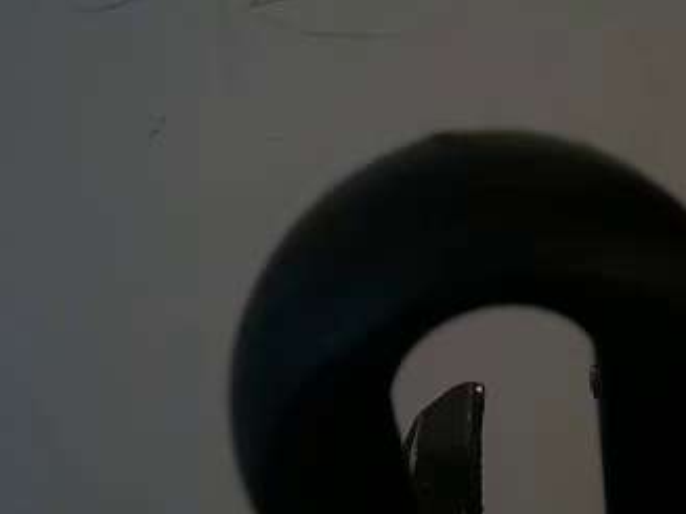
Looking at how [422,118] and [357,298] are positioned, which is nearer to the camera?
[357,298]

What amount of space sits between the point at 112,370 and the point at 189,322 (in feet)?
0.114

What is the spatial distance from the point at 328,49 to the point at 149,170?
7.3 centimetres

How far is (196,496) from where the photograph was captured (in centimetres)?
37.5

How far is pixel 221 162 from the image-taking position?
0.302m

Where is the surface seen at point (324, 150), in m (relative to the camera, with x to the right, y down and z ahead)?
(-0.006, -0.038, 0.306)

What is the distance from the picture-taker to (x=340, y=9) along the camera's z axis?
283 millimetres

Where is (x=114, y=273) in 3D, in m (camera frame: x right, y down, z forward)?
(-0.080, 0.006, 0.317)

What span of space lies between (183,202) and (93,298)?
0.161 feet

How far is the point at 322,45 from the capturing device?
288 millimetres

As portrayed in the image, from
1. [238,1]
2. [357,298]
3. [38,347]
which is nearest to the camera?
[357,298]

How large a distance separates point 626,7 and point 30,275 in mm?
231

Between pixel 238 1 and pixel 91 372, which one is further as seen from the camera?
pixel 91 372

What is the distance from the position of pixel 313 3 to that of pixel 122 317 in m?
0.134

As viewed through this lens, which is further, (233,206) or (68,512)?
(68,512)

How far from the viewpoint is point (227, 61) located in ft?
0.936

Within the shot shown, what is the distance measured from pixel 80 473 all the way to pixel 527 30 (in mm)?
245

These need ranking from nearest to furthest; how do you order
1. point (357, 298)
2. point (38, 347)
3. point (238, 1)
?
point (357, 298) < point (238, 1) < point (38, 347)

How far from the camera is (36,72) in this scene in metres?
0.277

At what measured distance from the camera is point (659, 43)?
1.005ft

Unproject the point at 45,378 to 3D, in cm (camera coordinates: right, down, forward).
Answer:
(-10.9, 4.5, 33.2)

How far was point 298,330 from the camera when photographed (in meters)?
0.059

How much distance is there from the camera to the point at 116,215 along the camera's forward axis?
0.305 meters
